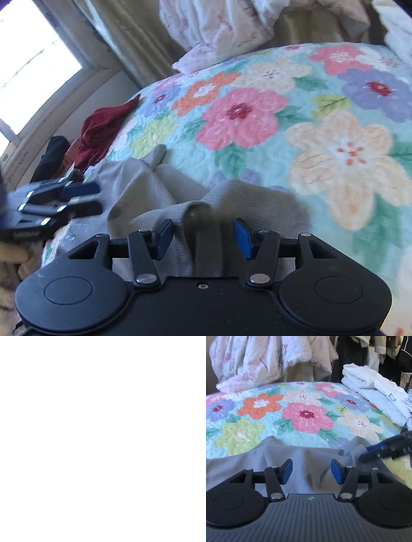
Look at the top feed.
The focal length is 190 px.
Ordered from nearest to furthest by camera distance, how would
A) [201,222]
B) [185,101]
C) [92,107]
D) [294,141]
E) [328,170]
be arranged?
[201,222], [328,170], [294,141], [185,101], [92,107]

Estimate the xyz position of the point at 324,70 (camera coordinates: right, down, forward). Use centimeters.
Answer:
(23.3, -20.9, 26.7)

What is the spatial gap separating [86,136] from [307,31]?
0.885m

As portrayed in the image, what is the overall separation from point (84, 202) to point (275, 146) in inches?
8.89

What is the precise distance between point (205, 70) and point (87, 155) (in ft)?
1.585

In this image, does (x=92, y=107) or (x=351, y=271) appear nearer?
(x=351, y=271)

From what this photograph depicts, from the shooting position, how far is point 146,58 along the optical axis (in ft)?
3.165

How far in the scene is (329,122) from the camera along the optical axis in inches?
7.93

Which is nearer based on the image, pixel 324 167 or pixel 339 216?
pixel 339 216

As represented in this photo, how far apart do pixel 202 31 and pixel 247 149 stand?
1.756 feet

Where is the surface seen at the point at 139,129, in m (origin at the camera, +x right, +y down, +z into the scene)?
(-0.171, -0.135, 0.483)

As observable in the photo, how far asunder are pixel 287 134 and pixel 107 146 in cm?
51.3

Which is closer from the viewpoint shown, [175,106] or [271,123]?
[271,123]

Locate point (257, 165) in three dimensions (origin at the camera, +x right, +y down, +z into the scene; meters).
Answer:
(0.064, -0.017, 0.219)

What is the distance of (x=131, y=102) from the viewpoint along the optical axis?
640 mm

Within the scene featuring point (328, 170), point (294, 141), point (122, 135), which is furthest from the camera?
point (122, 135)

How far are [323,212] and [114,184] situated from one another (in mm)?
326

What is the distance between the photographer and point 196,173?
0.259 meters

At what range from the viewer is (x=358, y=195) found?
0.451 ft

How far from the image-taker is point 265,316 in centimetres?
4.1

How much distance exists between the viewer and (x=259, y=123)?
10.28 inches

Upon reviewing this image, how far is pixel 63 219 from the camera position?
0.151 m

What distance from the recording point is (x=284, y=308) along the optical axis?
0.139 feet
